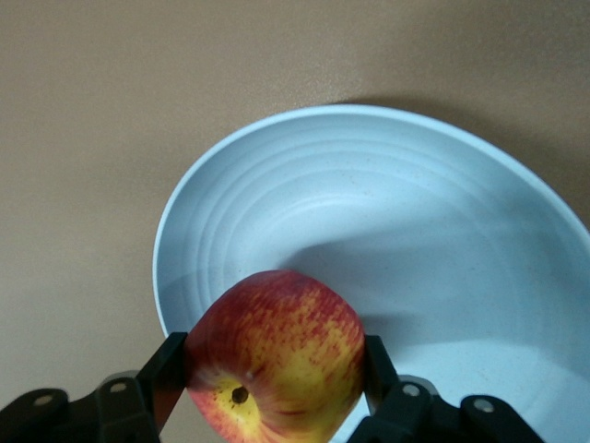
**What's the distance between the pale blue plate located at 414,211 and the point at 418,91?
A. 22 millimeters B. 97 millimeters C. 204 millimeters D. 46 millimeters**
D

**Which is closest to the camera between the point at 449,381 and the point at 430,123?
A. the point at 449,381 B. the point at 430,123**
B

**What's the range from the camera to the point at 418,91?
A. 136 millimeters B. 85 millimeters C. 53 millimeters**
A

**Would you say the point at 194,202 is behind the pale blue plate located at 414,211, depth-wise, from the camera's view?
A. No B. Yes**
B

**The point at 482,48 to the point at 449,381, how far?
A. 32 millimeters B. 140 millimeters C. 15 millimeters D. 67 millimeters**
B

